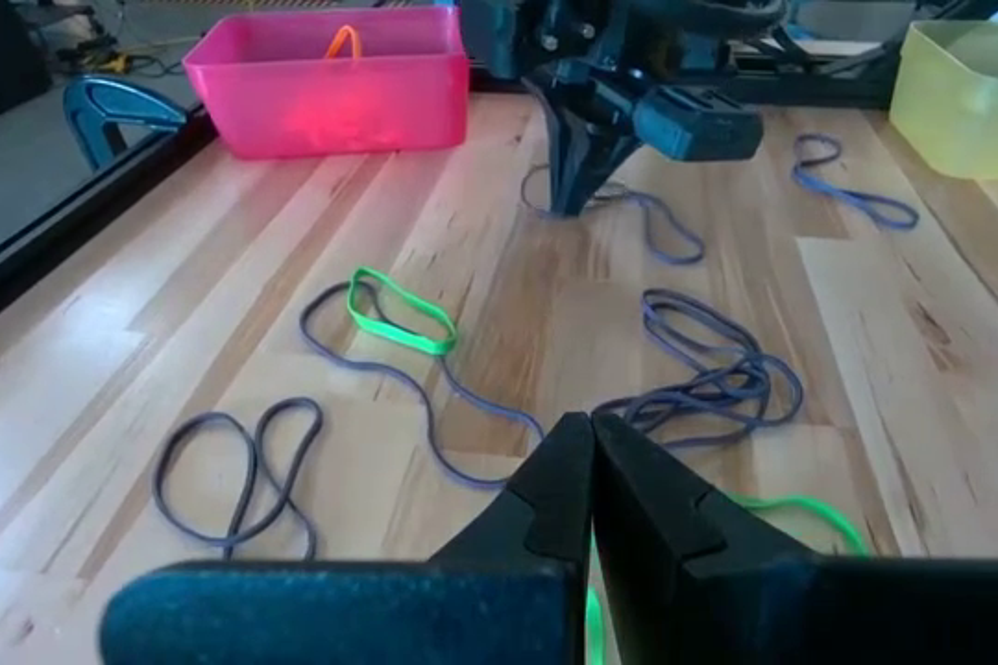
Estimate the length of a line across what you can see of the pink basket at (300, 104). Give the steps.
Actual size ≈ 17.5 cm
Opposite edges: (195, 88), (469, 77)
Apparent size = √((469 − 195)² + (88 − 77)²) = 274 px
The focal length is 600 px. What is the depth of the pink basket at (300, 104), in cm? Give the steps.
Depth = focal length × actual size / apparent size = 600 × 17.5 / 274 = 38.3 cm
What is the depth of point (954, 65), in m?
0.371
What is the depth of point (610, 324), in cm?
28.9
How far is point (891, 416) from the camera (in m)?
0.244
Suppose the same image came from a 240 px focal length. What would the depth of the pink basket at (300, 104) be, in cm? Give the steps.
Depth = focal length × actual size / apparent size = 240 × 17.5 / 274 = 15.3 cm
